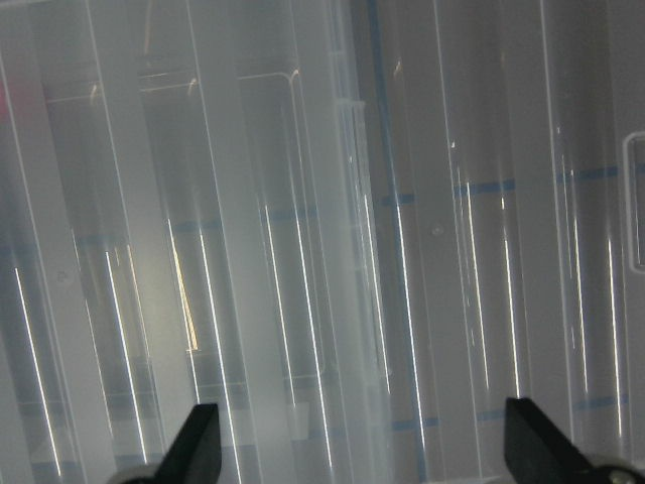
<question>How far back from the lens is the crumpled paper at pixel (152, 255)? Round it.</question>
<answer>No crumpled paper visible.</answer>
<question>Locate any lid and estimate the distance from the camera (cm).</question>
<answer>(303, 253), 41 centimetres</answer>
